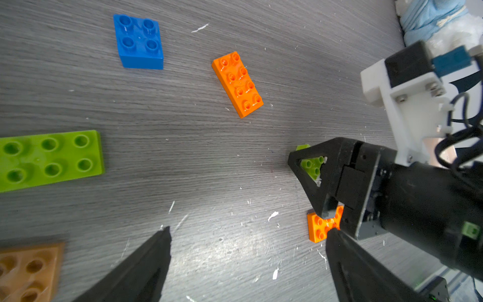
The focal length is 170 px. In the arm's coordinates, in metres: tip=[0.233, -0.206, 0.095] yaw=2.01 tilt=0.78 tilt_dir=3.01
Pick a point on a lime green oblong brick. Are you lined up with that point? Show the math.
Lime green oblong brick: pixel (49, 159)
Spot straight below the gripper: (207, 214)
Error right in the picture ≈ -0.110 m
Error up in the picture ≈ 0.044 m
Picture right, in the arm's axes = (cos(yaw), sin(yaw)) = (cos(2.01), sin(2.01)) = (-0.425, 0.905)
Picture up, in the arm's axes = (-sin(yaw), cos(yaw)) = (-0.905, -0.425)
Move = error right × picture right + error up × picture up = -0.110 × (-0.425, 0.905) + 0.044 × (-0.905, -0.425) = (0.007, -0.118) m
New position = tip + move = (0.233, -0.206) + (0.007, -0.118) = (0.240, -0.324) m
Length of the move = √(0.007² + (-0.118)²) = 0.118 m
Lined up (within 0.02 m)? 0.118 ≥ 0.02, so no
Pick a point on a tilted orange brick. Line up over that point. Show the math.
Tilted orange brick: pixel (238, 83)
Spot straight below the gripper: (207, 214)
Error right in the picture ≈ 0.026 m
Error up in the picture ≈ 0.127 m
Picture right, in the arm's axes = (cos(yaw), sin(yaw)) = (cos(2.01), sin(2.01)) = (-0.425, 0.905)
Picture up, in the arm's axes = (-sin(yaw), cos(yaw)) = (-0.905, -0.425)
Move = error right × picture right + error up × picture up = 0.026 × (-0.425, 0.905) + 0.127 × (-0.905, -0.425) = (-0.126, -0.030) m
New position = tip + move = (0.233, -0.206) + (-0.126, -0.030) = (0.107, -0.236) m
Length of the move = √((-0.126)² + (-0.030)²) = 0.130 m
Lined up already (within 0.02 m)? 0.130 ≥ 0.02, so no
